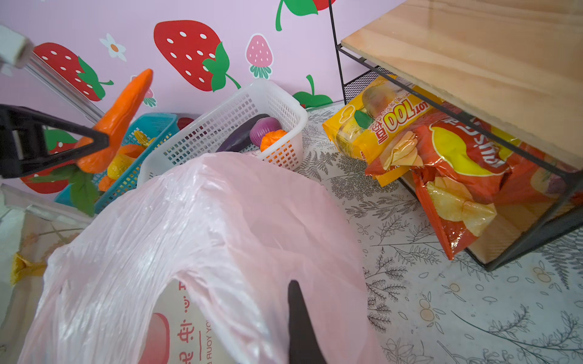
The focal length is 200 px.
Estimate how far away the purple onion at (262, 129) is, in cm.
43.0
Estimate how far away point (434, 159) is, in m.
0.197
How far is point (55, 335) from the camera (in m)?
0.153
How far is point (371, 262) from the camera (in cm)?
27.4
